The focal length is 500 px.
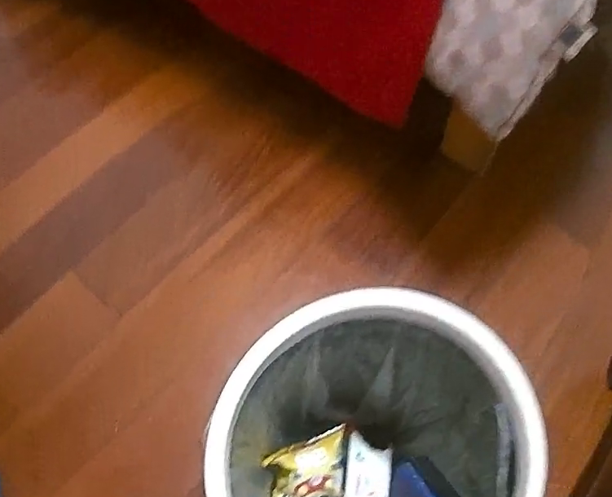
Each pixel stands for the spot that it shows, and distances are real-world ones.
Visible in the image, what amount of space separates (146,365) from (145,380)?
0.021 metres

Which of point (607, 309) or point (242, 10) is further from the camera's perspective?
point (242, 10)

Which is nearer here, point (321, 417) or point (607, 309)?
point (321, 417)

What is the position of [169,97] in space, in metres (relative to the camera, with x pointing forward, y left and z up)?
(0.901, 0.248, 0.295)

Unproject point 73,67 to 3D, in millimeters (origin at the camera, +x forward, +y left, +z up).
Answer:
(964, 486, 418)

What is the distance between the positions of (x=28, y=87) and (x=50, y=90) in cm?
6.9

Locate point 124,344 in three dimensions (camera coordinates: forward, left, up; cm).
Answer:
(63.3, 24.5, -12.8)

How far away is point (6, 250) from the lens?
704mm

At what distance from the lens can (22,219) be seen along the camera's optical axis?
73.9 centimetres

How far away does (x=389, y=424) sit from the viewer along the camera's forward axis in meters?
0.514

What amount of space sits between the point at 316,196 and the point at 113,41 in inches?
25.13

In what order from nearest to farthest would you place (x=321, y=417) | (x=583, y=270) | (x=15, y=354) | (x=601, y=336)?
(x=321, y=417) < (x=15, y=354) < (x=601, y=336) < (x=583, y=270)

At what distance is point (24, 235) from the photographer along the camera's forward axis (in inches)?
28.37

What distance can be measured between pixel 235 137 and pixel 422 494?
80.2 centimetres

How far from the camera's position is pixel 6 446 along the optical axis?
1.764 feet

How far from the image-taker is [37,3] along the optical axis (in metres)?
1.143

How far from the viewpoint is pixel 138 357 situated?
2.048 feet

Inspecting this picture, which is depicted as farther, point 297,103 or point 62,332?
point 297,103

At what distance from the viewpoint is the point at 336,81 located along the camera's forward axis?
0.771 m

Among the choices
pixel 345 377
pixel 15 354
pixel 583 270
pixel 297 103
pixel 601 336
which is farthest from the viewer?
pixel 297 103

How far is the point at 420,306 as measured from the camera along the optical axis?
0.375 m

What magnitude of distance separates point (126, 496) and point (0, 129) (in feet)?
2.528

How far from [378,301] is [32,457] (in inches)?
19.41
